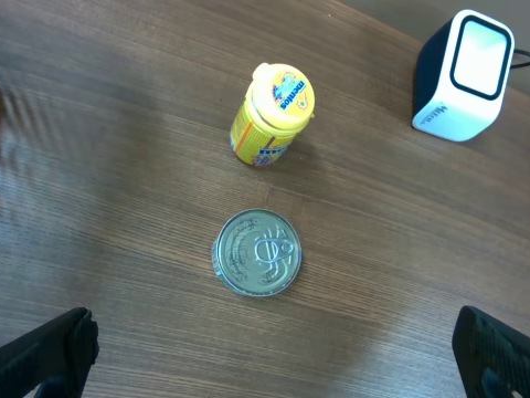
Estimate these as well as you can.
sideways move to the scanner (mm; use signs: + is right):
209
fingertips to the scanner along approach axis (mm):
346
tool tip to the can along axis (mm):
183
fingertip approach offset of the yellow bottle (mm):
205
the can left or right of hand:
left
